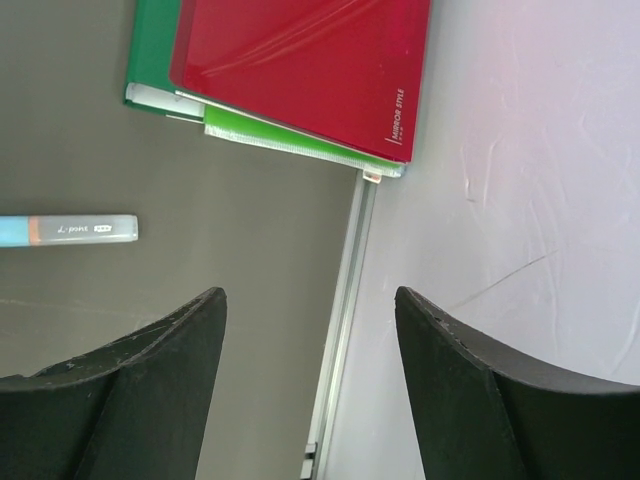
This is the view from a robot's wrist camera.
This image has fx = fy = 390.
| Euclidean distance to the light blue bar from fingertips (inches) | 10.9 |
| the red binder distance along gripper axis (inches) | 10.9 |
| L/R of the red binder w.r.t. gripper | right |
